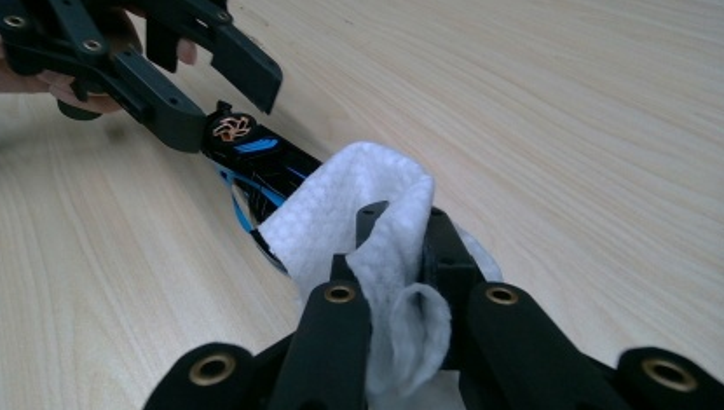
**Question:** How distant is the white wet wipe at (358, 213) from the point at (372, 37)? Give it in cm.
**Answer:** Around 28.0 cm, point to point.

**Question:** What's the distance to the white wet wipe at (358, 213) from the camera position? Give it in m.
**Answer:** Around 0.097 m.

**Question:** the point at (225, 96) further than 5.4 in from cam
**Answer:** yes

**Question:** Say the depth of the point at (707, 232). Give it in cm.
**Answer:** That's 18.8 cm.

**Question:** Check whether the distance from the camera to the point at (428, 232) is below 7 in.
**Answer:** yes

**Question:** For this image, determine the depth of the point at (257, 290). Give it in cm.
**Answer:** Looks like 18.6 cm.

